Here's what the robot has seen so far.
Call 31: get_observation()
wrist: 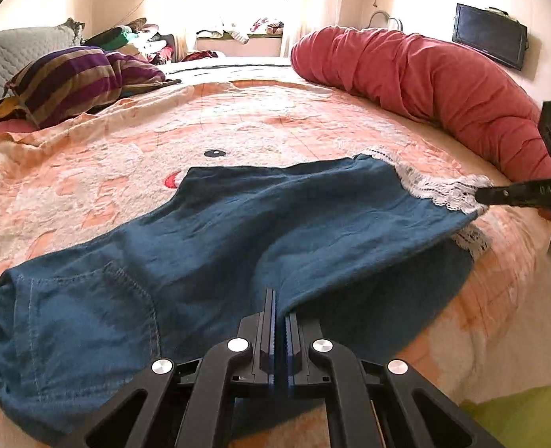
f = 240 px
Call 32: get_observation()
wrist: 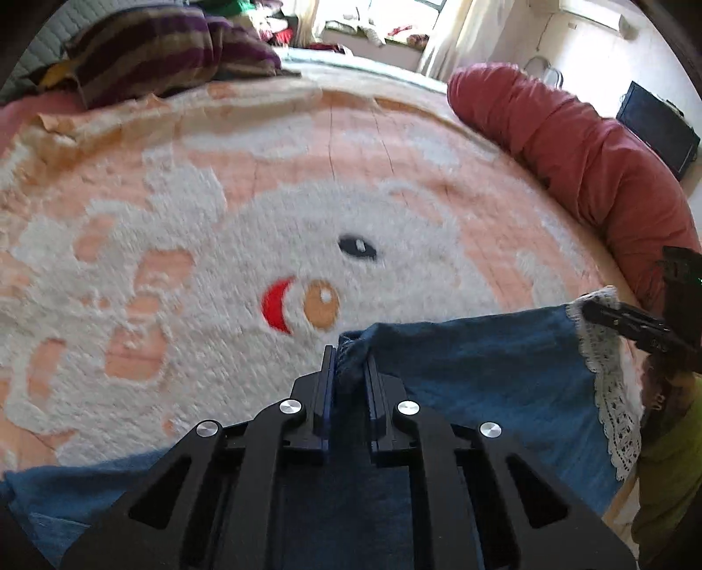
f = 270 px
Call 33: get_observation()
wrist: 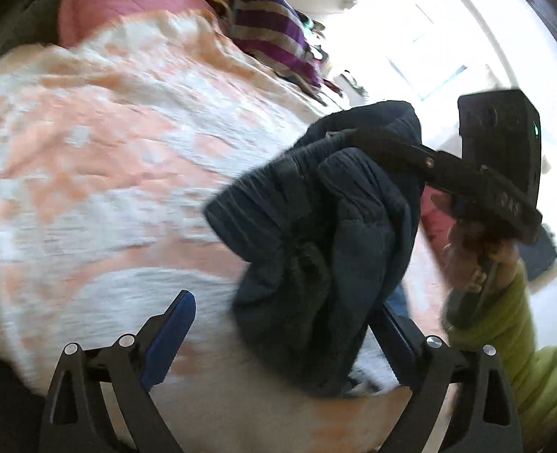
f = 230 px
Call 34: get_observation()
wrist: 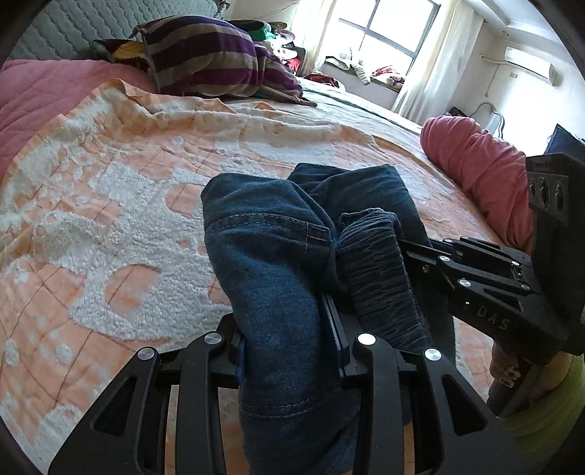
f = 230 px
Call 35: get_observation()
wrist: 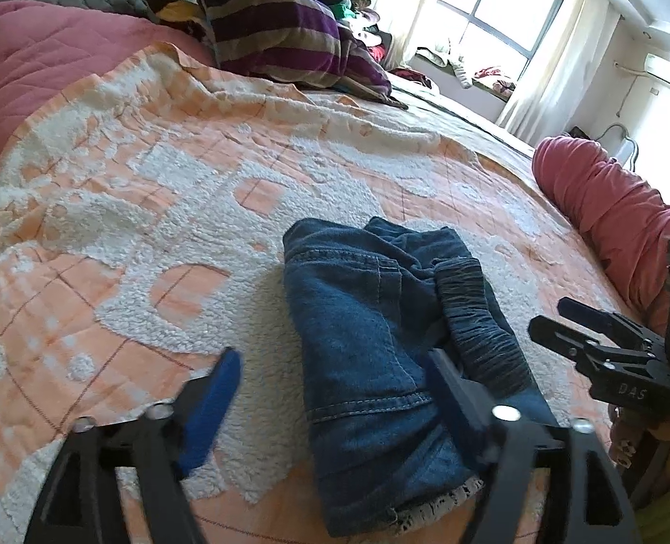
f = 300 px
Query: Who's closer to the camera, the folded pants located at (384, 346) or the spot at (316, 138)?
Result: The folded pants located at (384, 346), I think.
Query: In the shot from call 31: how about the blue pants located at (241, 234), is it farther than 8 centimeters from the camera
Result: yep
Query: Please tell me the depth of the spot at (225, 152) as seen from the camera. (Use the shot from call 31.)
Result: The spot at (225, 152) sits about 34 centimeters away.
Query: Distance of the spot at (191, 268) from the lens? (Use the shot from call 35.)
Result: The camera is 19 centimeters from the spot at (191, 268).
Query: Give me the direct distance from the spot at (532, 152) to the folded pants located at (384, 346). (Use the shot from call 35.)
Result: Estimated: 162 centimeters.
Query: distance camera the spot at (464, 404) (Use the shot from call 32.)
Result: I'd estimate 15 centimeters.
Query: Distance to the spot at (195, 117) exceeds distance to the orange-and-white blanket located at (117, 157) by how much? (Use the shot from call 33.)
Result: Around 11 centimeters deeper.
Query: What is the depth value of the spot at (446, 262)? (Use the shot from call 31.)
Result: Somewhere near 18 centimeters.
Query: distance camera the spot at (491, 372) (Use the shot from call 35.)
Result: It's about 13 centimeters away.
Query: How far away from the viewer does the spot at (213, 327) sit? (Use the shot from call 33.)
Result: Maybe 12 centimeters.
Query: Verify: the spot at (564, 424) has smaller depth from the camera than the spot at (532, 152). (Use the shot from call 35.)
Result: yep
